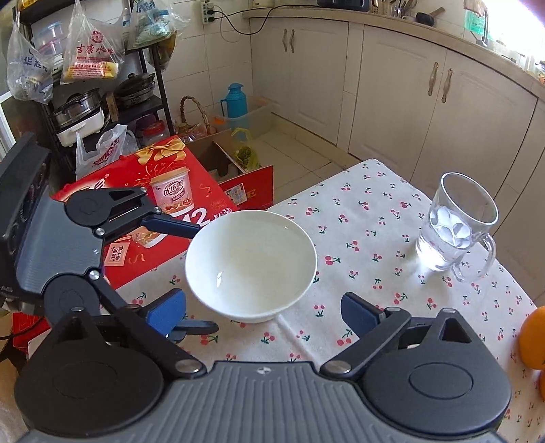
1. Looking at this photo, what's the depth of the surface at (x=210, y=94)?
146 cm
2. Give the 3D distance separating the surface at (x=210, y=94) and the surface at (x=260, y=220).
151 cm
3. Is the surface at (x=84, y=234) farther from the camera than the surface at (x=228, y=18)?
no
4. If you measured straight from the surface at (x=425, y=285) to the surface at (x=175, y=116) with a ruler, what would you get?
156 cm
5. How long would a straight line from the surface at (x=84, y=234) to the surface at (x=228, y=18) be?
160 cm
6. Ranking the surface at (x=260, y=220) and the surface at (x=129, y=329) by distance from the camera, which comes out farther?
the surface at (x=260, y=220)
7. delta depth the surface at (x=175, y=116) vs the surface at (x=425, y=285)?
115 cm
